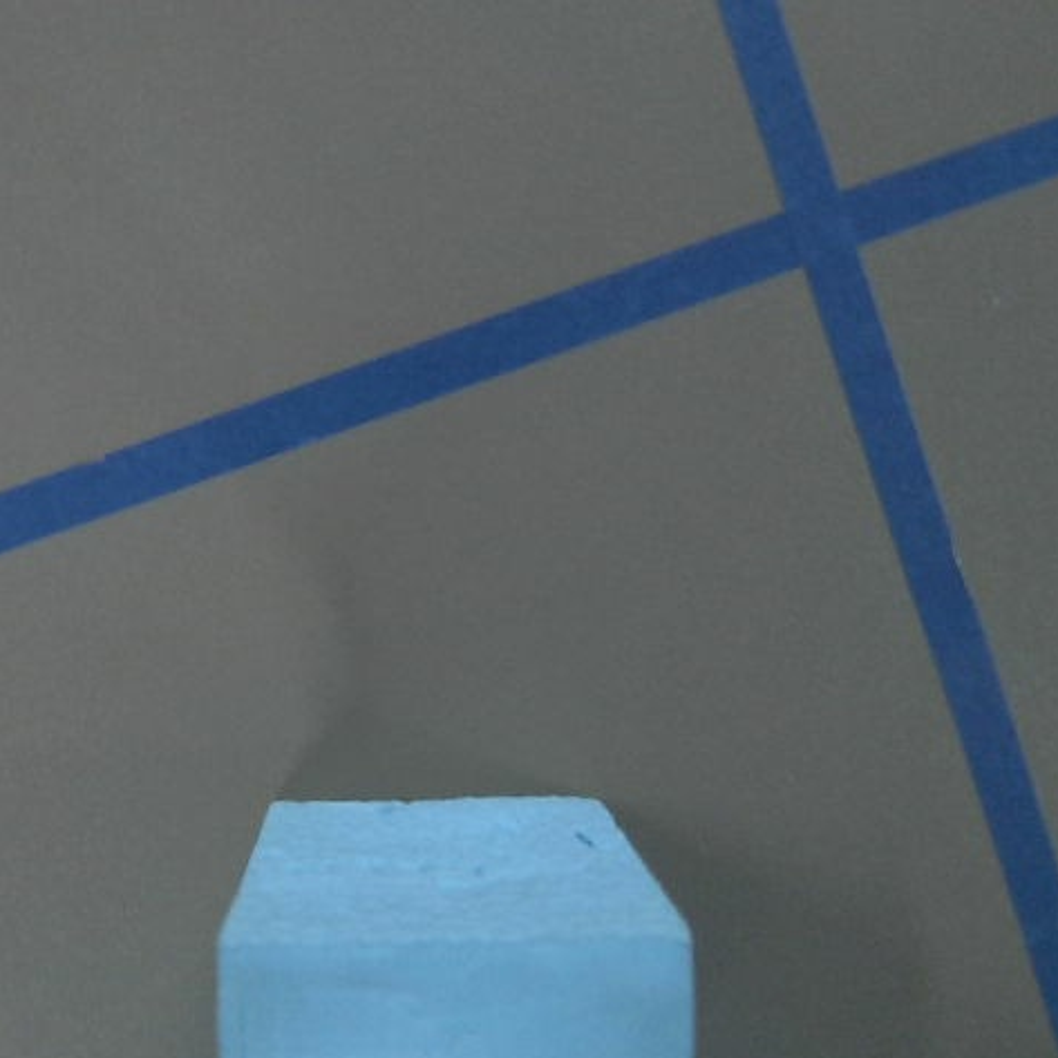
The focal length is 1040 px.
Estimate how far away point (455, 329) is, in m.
0.180
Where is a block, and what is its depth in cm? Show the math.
Pixel: (464, 933)
Endpoints: (220, 936), (690, 936)
Span in pixels = 690 − 220 = 470 px
Actual span ≈ 5.8 cm
Distance from the camera = focal length × actual span / span in pixels = 1040 × 5.8 / 470 = 12.8 cm
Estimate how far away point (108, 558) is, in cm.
18.1
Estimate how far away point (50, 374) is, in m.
0.179
